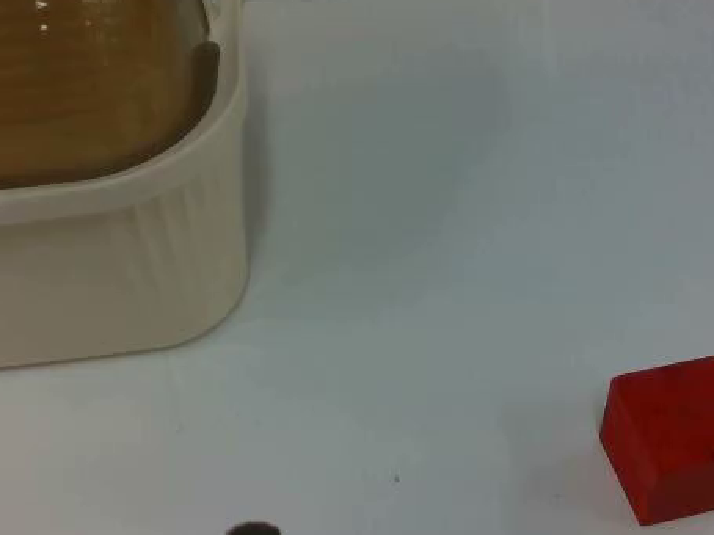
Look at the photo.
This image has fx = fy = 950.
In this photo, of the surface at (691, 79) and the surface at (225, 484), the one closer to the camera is the surface at (225, 484).
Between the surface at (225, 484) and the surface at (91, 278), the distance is 0.116 m.
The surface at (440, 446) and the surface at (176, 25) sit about 0.228 m from each other.
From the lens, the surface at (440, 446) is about 0.454 m away.
